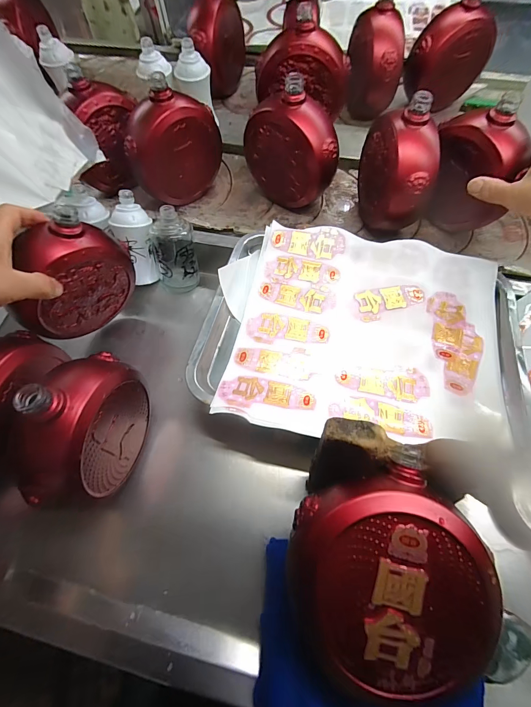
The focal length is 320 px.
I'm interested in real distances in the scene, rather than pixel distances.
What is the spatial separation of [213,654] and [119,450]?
7.82 inches

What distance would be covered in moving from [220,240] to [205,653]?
47.0 cm

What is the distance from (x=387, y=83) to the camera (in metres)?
0.532

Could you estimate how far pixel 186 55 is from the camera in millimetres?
499

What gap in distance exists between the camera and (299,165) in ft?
1.434

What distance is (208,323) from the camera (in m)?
0.368

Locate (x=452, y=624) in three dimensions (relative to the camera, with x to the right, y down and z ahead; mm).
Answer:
(119, 173, 205)

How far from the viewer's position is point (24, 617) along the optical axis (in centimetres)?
33.8

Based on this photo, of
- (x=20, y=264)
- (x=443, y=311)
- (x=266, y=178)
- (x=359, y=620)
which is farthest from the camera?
(x=266, y=178)

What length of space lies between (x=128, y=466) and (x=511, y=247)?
1.914ft

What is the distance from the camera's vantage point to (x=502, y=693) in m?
0.276

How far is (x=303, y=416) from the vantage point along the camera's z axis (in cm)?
31.1

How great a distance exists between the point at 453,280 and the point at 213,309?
0.300 m

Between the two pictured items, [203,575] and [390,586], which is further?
[203,575]

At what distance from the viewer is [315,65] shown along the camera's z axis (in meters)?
0.461

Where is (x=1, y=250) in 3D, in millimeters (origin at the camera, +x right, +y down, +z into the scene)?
(-230, -89, 280)

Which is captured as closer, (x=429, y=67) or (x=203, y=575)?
(x=203, y=575)

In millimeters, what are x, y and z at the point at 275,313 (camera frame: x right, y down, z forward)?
(12, -49, 392)

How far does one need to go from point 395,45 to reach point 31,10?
68.2 centimetres

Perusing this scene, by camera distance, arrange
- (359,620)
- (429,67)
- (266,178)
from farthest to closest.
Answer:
(429,67)
(266,178)
(359,620)

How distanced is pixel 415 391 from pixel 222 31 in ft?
2.272

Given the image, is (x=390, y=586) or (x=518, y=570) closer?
(x=390, y=586)

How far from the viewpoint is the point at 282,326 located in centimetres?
38.3
